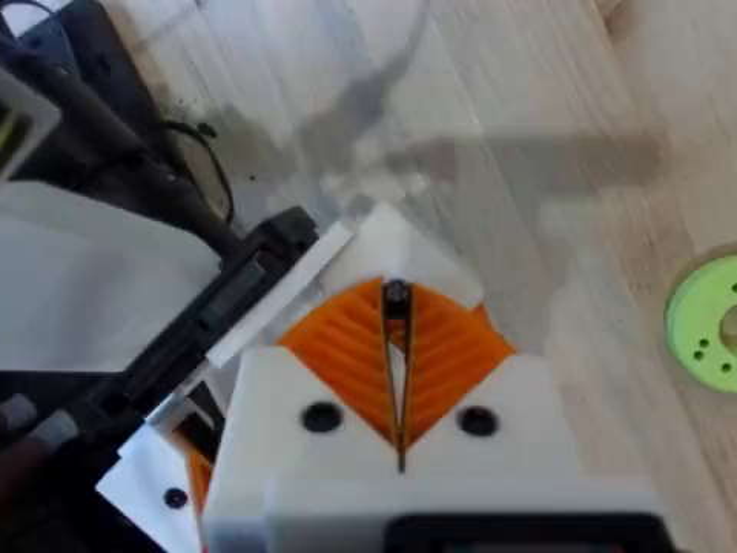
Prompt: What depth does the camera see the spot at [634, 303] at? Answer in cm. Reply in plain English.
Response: The spot at [634, 303] is at a depth of 37.3 cm.

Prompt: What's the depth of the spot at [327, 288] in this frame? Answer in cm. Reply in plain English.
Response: Measured from the camera, the spot at [327, 288] is 20.4 cm away.

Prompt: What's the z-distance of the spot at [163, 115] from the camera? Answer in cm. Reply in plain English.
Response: The estimated depth of the spot at [163, 115] from the camera is 39.2 cm.

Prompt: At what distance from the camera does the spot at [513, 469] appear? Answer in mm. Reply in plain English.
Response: From the viewpoint of this photo, the spot at [513, 469] is 104 mm away.

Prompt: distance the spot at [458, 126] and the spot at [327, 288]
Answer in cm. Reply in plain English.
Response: The real-world distance between the spot at [458, 126] and the spot at [327, 288] is approximately 20.4 cm.

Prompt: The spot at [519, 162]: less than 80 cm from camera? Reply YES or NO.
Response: YES

